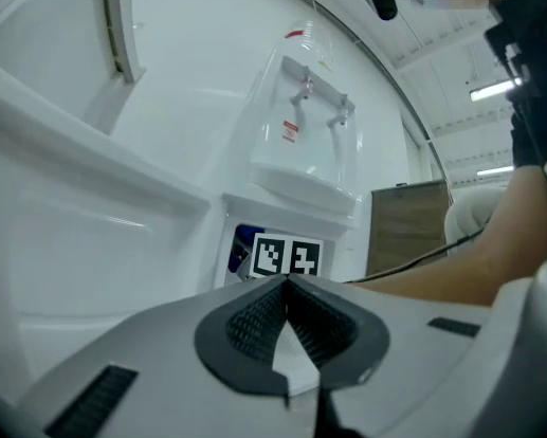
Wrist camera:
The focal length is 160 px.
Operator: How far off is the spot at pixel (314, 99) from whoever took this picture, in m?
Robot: 0.325
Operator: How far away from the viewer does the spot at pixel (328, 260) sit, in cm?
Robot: 34.5
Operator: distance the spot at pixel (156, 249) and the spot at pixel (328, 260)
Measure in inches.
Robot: 12.6
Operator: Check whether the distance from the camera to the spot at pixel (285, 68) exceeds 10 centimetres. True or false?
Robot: True.
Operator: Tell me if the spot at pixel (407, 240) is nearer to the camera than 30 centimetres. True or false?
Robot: False.
